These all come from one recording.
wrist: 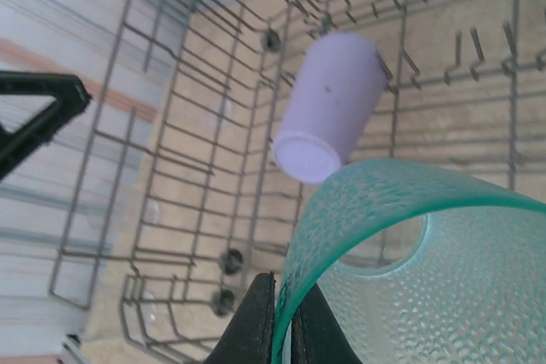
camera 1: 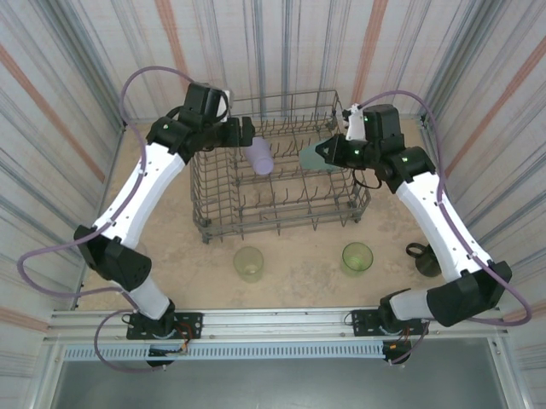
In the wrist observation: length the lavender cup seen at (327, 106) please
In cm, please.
14.6 centimetres
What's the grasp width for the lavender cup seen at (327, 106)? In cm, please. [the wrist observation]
6.9 centimetres
